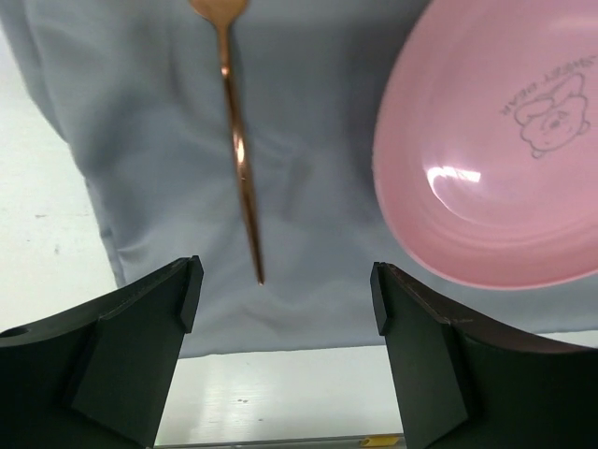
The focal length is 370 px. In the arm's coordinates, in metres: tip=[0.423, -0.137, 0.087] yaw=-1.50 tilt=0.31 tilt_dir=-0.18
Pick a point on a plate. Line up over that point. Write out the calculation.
Plate: at (495, 160)
Where the gripper would land: (280, 192)
Offset right in the image ~ 0.117 m
Offset up in the image ~ 0.018 m
Image right, in the arm's axes = (cos(yaw), sin(yaw)) = (cos(-1.50), sin(-1.50)) = (0.071, -0.997)
Image up, in the arm's axes = (-sin(yaw), cos(yaw)) = (0.997, 0.071)
Move = offset right * image right + offset up * image up = 0.117 * (0.071, -0.997) + 0.018 * (0.997, 0.071) = (0.026, -0.115) m
New position = tip + move = (0.423, -0.137) + (0.026, -0.115) = (0.449, -0.252) m
Distance to move = sqrt(0.026**2 + (-0.115)**2) = 0.118 m
Lined up to begin with (within 0.02 m)? 0.118 >= 0.02, so no
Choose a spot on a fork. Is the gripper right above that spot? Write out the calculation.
Fork: at (238, 151)
Where the gripper would land: (280, 192)
Offset right in the image ~ -0.020 m
Offset up in the image ~ 0.025 m
Image right, in the arm's axes = (cos(yaw), sin(yaw)) = (cos(-1.50), sin(-1.50)) = (0.071, -0.997)
Image up, in the arm's axes = (-sin(yaw), cos(yaw)) = (0.997, 0.071)
Move = offset right * image right + offset up * image up = -0.020 * (0.071, -0.997) + 0.025 * (0.997, 0.071) = (0.024, 0.022) m
New position = tip + move = (0.423, -0.137) + (0.024, 0.022) = (0.447, -0.115) m
Distance to move = sqrt(0.024**2 + 0.022**2) = 0.033 m
Lined up (within 0.02 m)? 0.033 >= 0.02, so no
